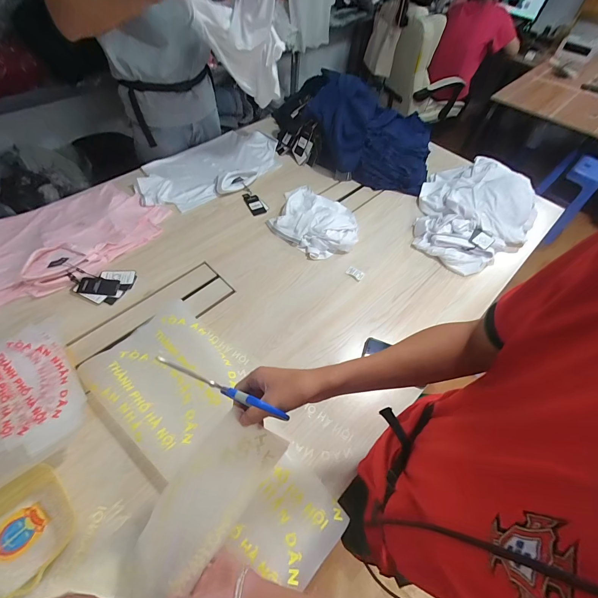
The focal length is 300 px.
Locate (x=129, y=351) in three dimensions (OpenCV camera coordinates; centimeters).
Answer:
(-39.0, 12.1, 68.9)

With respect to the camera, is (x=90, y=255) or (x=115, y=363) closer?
(x=115, y=363)

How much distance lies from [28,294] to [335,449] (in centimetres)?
86.7

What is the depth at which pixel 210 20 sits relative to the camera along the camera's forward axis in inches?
30.74

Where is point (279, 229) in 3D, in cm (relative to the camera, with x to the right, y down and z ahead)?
(-6.3, -22.8, 98.6)

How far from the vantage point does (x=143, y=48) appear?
3.300 feet

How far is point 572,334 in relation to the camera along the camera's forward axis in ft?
0.829

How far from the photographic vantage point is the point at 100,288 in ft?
2.706

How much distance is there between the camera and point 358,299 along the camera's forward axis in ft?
2.906

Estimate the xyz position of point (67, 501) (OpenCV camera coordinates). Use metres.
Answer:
(-0.428, 0.375, 0.556)

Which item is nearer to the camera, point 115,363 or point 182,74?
point 115,363

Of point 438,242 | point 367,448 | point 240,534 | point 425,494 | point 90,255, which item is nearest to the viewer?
point 425,494

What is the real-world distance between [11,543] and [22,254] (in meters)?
0.734

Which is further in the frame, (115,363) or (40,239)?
(40,239)

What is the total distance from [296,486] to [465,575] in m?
0.355

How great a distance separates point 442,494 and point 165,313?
0.677 m

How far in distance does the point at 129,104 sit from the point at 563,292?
1359 mm

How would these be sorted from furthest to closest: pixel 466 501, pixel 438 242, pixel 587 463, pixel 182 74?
pixel 182 74, pixel 438 242, pixel 466 501, pixel 587 463

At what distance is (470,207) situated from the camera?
1.021 m

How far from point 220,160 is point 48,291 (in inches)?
29.77

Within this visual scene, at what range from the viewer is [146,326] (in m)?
0.729

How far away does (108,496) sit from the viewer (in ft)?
1.875

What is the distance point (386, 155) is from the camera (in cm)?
119.8
